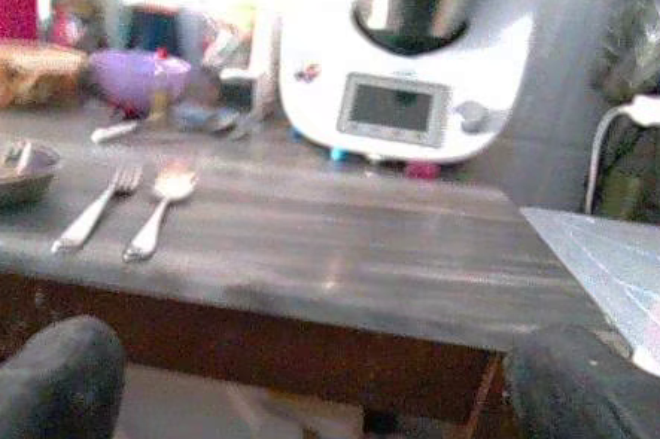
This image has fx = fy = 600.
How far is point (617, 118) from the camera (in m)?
0.82
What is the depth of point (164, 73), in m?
0.79
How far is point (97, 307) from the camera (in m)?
0.39
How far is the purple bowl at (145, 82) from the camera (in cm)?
79.6
